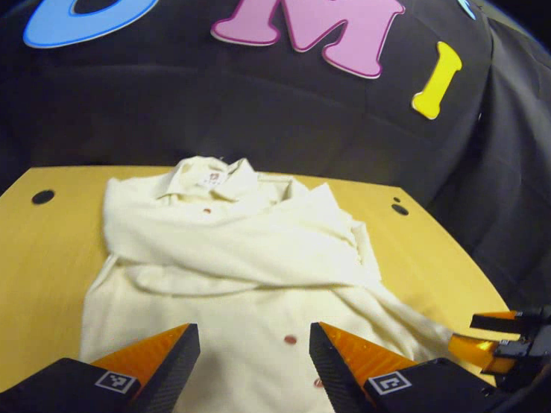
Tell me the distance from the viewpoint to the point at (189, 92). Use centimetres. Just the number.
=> 37.0
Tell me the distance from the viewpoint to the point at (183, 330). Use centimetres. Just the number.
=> 11.6
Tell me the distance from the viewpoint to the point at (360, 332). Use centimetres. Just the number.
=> 23.7
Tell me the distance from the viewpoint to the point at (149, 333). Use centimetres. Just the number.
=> 18.2
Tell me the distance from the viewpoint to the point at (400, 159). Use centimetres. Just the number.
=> 65.5
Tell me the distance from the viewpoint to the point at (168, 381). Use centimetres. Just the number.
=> 6.5
